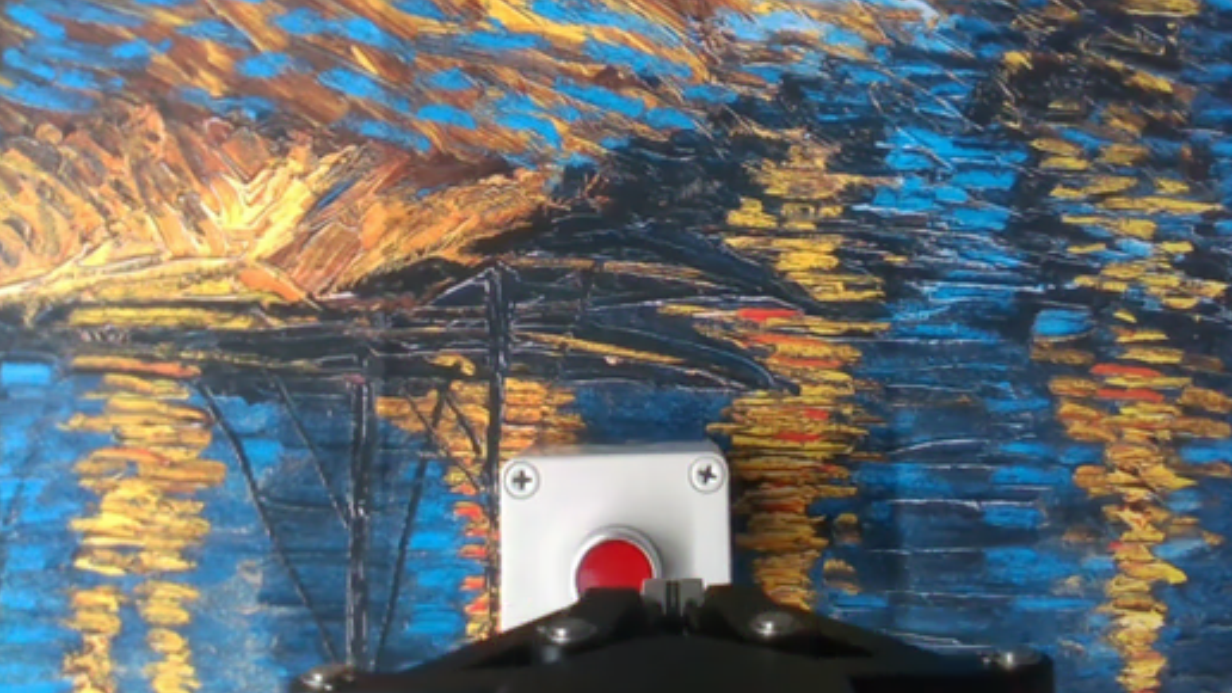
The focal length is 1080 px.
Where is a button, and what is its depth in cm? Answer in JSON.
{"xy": [614, 565], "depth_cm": 30.9}
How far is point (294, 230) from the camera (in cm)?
39.9
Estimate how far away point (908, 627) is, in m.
0.400
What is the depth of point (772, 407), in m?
0.401
